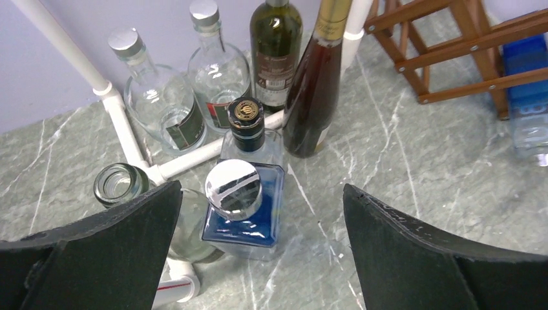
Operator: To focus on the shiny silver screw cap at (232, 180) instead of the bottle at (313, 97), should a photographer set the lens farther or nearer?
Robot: nearer
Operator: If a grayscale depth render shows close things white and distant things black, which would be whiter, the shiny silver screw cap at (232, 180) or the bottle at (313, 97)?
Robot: the shiny silver screw cap
